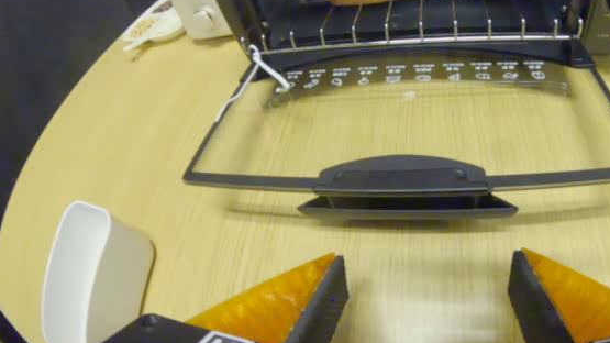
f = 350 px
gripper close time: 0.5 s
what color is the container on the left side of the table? White
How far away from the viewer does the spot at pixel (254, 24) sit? 26.2 cm
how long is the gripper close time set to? The gripper close time is 0.5 s.
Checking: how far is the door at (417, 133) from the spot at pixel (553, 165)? 9.4 cm
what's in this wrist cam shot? A toaster oven with its glass door open on a light wood-look table, with a white container to the left and two orange-padded gripper fingers at the bottom.
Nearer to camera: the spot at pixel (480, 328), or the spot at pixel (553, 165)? the spot at pixel (480, 328)
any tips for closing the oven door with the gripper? Push it up gently by the black handle and avoid pressing on the glass.
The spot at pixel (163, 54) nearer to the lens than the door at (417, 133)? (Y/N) N
